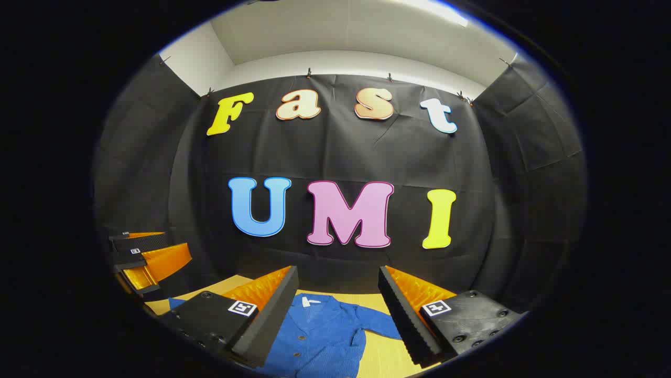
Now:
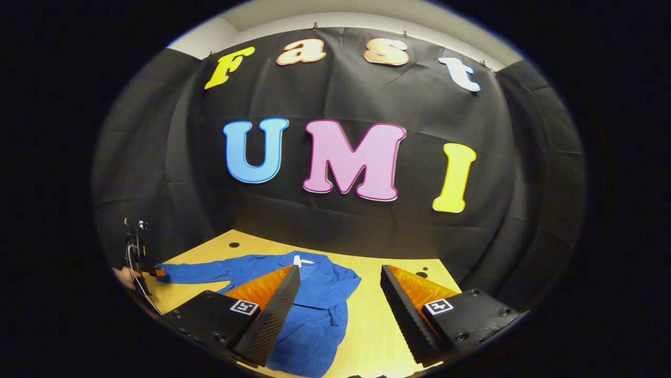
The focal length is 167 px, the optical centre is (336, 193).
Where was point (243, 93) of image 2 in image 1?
[246, 147]
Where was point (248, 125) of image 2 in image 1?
[253, 182]
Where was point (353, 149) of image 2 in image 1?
[350, 206]
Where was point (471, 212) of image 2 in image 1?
[457, 243]
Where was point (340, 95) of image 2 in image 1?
[336, 155]
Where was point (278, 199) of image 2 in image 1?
[284, 250]
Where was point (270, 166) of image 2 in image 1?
[275, 221]
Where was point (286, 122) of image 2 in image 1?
[289, 181]
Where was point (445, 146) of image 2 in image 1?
[429, 193]
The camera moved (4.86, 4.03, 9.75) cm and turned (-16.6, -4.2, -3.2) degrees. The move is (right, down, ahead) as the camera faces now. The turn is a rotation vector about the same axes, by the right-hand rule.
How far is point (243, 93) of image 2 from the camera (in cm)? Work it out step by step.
Match in image 1: (246, 147)
Lens distortion: too large to triangulate
Depth by eye ≈ 54.4 cm
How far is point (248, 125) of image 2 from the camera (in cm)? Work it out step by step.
Match in image 1: (253, 182)
Lens distortion: too large to triangulate
Depth by eye ≈ 59.2 cm
